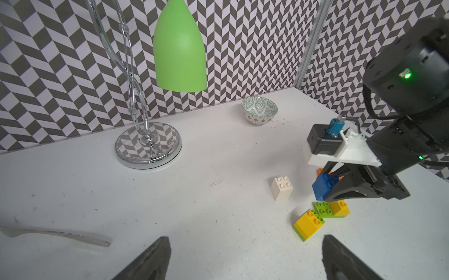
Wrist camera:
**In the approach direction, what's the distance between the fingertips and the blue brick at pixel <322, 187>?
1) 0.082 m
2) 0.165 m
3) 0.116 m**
2

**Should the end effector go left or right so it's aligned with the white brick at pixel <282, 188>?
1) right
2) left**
1

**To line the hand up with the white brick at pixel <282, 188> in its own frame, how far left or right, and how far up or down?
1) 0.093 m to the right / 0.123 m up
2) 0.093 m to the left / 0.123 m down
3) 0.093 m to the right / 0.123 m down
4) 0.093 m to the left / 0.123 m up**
3

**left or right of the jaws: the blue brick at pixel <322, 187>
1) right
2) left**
1

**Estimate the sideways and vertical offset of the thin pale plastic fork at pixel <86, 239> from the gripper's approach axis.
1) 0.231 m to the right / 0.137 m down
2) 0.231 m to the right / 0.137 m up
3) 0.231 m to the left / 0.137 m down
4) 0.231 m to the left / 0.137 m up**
3

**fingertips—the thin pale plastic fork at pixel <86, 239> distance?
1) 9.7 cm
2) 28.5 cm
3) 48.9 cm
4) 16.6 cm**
2

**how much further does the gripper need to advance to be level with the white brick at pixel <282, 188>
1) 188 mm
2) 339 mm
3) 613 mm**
1

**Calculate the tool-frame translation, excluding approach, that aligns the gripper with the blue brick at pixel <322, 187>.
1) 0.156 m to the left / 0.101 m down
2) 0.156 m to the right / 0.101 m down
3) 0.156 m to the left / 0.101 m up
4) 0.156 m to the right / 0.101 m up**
2

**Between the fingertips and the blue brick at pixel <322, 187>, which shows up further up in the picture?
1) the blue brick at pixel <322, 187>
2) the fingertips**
1

